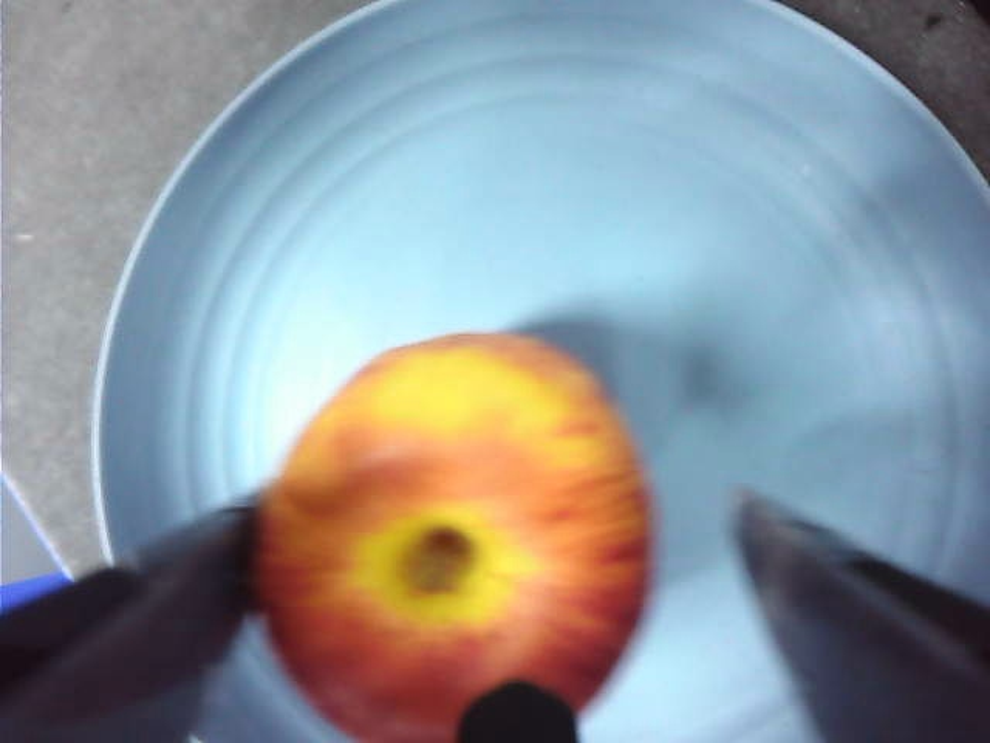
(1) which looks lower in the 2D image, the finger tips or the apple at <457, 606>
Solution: The apple at <457, 606>.
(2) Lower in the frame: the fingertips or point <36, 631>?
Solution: Point <36, 631>.
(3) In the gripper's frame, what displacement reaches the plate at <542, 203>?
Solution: 0.3 inches to the right, then 2.0 inches up, then 2.0 inches forward.
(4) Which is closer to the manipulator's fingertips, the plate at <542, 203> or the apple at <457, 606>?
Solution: The apple.
